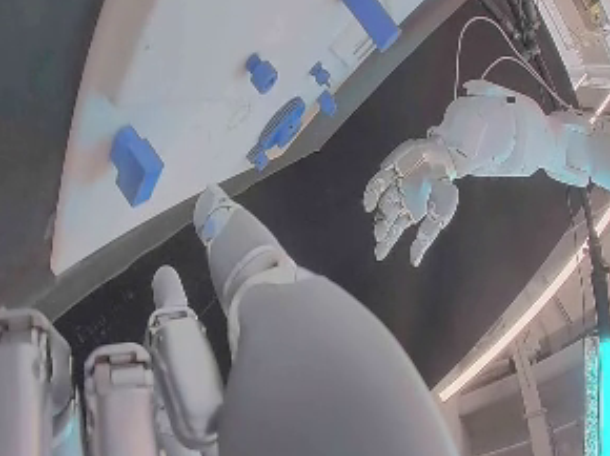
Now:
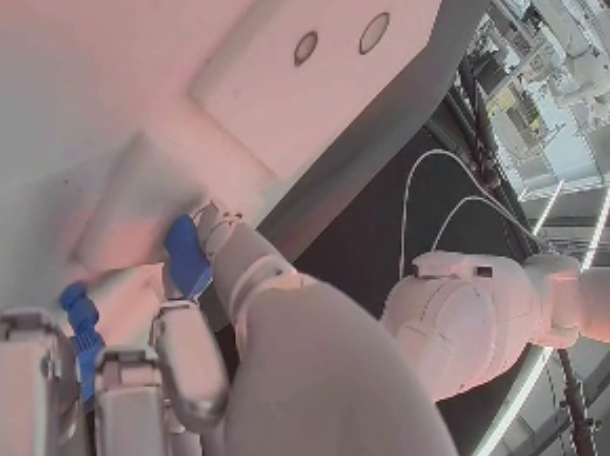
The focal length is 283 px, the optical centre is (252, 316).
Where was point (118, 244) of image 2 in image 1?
[340, 46]
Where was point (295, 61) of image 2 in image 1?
out of view
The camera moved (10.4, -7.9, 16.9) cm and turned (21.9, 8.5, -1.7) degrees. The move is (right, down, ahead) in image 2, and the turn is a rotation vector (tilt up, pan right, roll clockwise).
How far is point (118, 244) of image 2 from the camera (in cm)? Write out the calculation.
Match in image 1: (340, 46)
Lens distortion: too large to triangulate
Depth: about 10.8 cm
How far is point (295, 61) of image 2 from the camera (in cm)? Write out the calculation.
Match in image 1: out of view, so can't triangulate
Depth: about 9.4 cm
